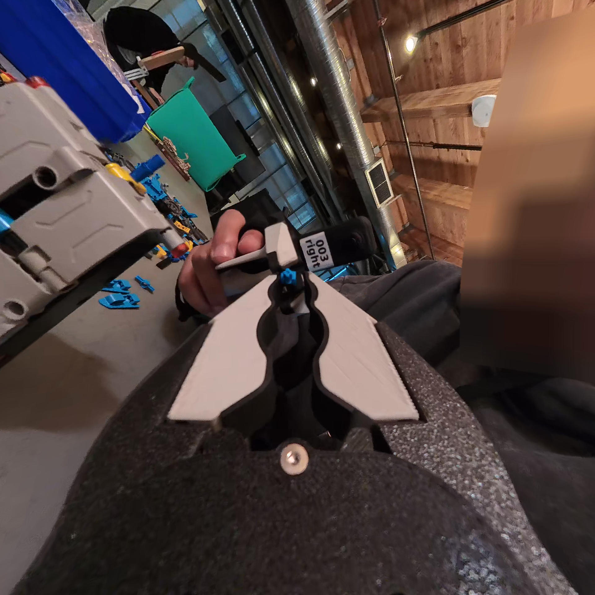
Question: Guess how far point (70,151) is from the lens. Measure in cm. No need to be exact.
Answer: 8

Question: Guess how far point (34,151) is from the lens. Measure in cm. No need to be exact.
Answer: 8

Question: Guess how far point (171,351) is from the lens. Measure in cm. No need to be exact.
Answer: 25

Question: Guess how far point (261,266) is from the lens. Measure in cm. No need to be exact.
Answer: 20

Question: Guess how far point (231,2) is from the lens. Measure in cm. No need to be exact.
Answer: 411

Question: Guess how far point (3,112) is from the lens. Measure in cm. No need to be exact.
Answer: 8

